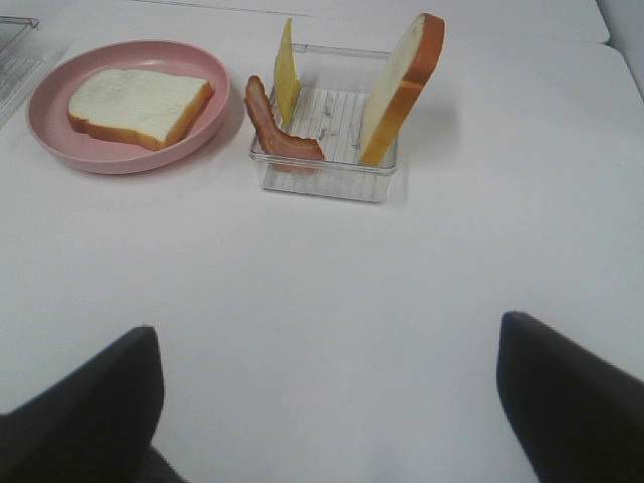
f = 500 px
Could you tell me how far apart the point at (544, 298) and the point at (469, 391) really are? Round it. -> Roughly 11 cm
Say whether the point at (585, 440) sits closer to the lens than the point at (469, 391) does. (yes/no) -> Yes
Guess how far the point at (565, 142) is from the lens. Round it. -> Roughly 53 cm
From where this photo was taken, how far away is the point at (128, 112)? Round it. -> Roughly 51 cm
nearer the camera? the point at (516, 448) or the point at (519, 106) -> The point at (516, 448)
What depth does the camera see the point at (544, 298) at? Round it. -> Roughly 41 cm
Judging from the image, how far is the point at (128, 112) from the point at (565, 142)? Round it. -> Roughly 45 cm
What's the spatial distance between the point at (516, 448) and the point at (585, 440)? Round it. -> Roughly 28 cm
